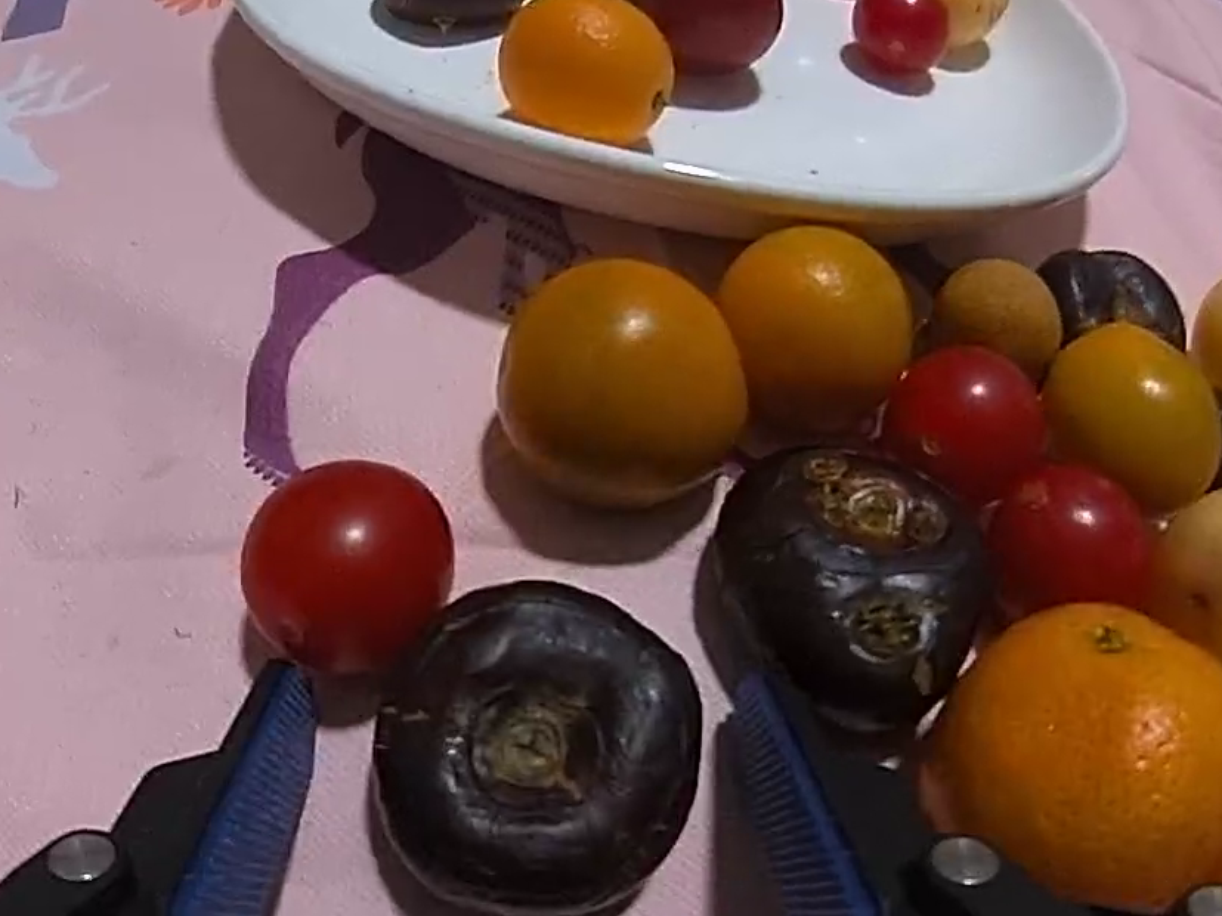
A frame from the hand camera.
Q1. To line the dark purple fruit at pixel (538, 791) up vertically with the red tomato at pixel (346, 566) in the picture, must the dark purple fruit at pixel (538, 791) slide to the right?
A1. No.

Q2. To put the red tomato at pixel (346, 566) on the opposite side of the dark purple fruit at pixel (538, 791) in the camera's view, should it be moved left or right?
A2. Right.

